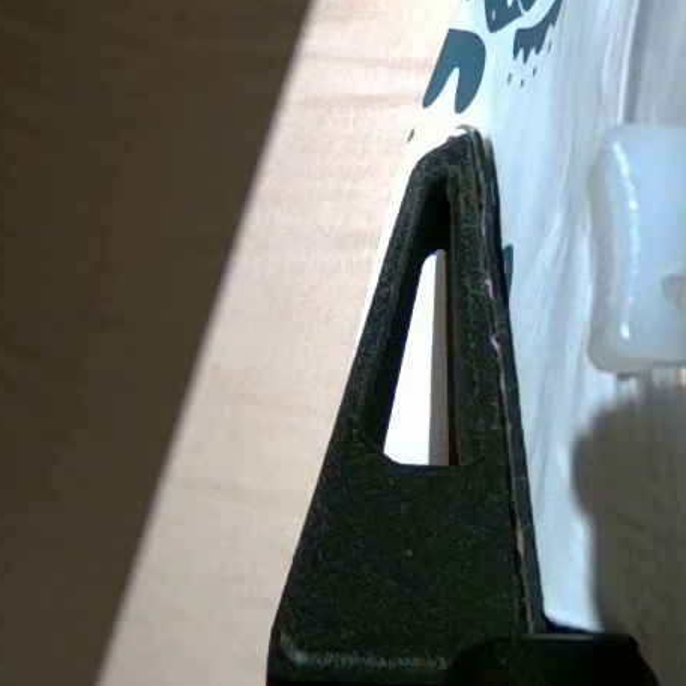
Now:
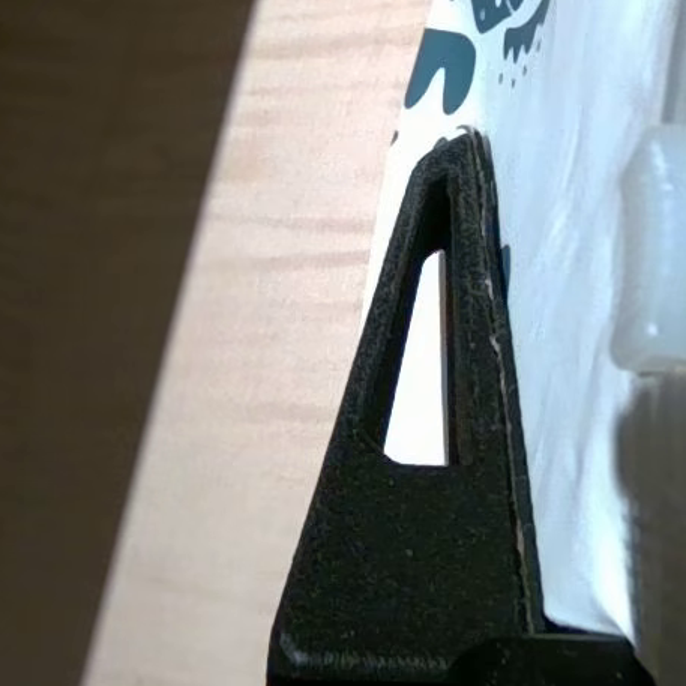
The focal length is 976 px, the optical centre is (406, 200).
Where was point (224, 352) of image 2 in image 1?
[316, 184]
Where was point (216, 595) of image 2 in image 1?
[300, 410]
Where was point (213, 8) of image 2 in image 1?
out of view
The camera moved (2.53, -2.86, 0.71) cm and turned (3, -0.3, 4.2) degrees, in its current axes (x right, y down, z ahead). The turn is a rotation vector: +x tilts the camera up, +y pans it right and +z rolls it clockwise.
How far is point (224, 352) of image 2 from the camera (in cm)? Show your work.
Match in image 1: (316, 184)
Lens distortion: small
Without the rotation = (316, 184) rotated by (-3, 0.3, -4.2) degrees = (322, 242)
Disparity in y = 242 - 352 = -110 px
Pixels from centre = 242 - 200 = 42 px
Depth = (focal length * move down - pixels from centre * move ahead) / disparity = (976 * (-2.86) - 42 * 0.71) / (-110) = (-2791.36 - 29.82) / (-110) = -2821.18 / (-110) = 25.6 cm
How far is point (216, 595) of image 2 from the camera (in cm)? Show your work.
Match in image 1: (300, 410)
Lens distortion: small
Without the rotation = (300, 410) rotated by (-3, 0.3, -4.2) degrees = (322, 471)
Disparity in y = 471 - 595 = -124 px
Pixels from centre = 471 - 200 = 271 px
Depth = (focal length * move down - pixels from centre * move ahead) / disparity = (976 * (-2.86) - 271 * 0.71) / (-124) = (-2791.36 - 192.41) / (-124) = -2983.77 / (-124) = 24.1 cm
